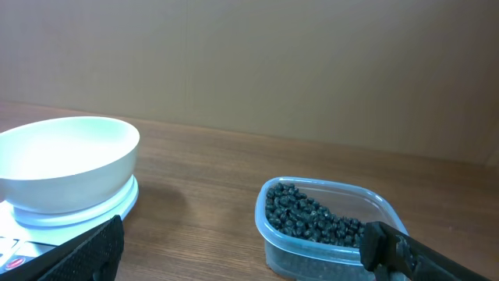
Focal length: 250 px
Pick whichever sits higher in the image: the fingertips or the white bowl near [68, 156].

The white bowl near [68, 156]

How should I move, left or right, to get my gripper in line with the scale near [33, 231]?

Left

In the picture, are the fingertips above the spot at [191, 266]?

Yes

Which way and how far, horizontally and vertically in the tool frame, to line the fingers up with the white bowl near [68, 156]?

26.4 cm to the left, 10.3 cm down

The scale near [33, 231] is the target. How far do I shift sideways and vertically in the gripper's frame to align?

23.8 cm to the left, 13.7 cm down

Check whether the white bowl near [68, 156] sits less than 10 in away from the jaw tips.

No

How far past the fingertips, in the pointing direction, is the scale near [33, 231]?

13.8 cm

